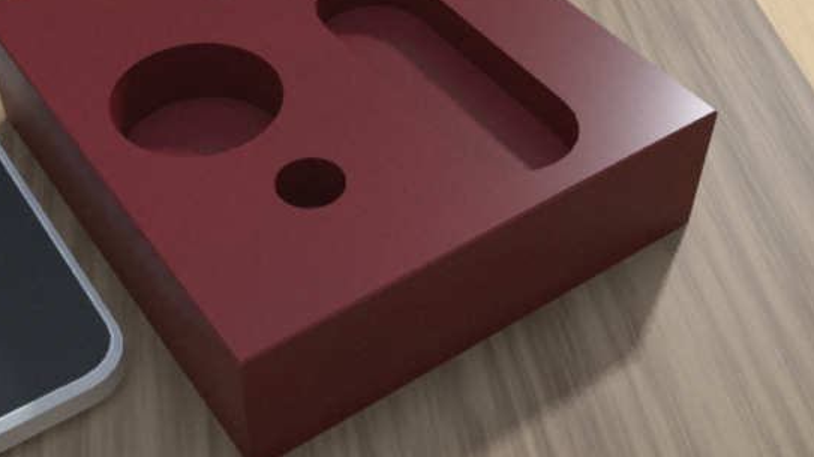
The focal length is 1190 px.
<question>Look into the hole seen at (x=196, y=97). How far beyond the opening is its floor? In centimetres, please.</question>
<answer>approximately 1.5 cm</answer>
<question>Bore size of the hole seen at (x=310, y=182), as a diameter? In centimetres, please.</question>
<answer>approximately 1.3 cm</answer>
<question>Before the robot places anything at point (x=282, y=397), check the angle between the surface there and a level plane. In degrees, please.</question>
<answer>approximately 90 deg</answer>
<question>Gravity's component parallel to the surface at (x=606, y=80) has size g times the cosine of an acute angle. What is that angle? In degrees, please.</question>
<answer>approximately 90 deg</answer>
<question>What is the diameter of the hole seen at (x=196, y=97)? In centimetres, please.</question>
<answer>approximately 3.4 cm</answer>
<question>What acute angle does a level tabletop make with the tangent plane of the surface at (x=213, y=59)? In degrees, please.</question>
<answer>approximately 90 deg</answer>
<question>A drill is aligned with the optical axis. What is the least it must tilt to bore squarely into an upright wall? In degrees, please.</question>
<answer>approximately 47 deg</answer>
